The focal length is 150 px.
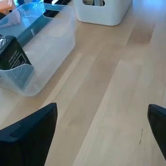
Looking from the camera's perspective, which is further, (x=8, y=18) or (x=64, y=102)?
(x=8, y=18)

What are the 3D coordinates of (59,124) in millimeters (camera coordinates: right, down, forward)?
(-38, 67, 239)

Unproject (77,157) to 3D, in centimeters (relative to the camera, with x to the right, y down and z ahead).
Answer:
(-0.8, 10.3, 20.6)

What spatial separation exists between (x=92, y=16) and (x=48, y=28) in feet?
0.42

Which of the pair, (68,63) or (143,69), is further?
(68,63)

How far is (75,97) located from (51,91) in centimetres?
5.0

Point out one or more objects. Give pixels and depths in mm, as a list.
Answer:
- dark box (5, 52): 240 mm

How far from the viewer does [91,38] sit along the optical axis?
1.206 ft

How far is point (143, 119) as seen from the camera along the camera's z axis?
0.742 feet

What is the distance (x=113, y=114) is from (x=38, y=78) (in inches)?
5.77

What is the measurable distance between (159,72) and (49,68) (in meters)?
0.21

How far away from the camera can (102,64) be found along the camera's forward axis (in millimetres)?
307

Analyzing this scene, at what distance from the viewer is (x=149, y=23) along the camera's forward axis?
375mm

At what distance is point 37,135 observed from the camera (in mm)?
73

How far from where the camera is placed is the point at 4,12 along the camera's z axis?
2.01 meters

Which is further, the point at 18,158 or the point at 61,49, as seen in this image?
the point at 61,49

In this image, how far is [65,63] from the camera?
1.060 feet

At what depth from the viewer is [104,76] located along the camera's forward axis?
28.7 cm
